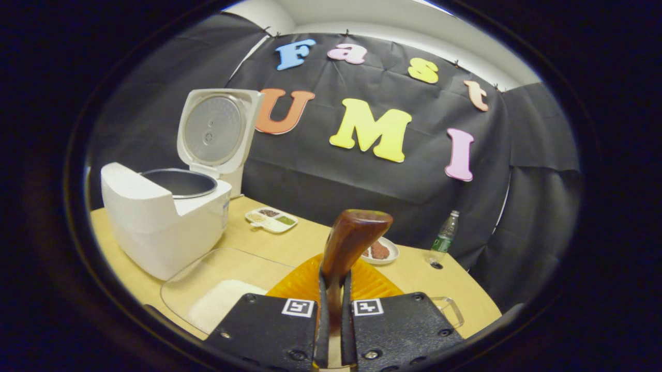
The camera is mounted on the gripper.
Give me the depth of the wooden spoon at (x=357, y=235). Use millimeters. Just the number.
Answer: 84
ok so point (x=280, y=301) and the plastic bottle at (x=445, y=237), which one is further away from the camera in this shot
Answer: plastic bottle at (x=445, y=237)
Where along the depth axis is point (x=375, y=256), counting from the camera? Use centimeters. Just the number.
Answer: 44
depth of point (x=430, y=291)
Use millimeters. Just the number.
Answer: 290
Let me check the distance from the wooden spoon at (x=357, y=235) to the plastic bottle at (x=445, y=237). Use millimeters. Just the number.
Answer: 526
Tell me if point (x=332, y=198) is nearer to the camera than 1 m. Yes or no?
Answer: yes
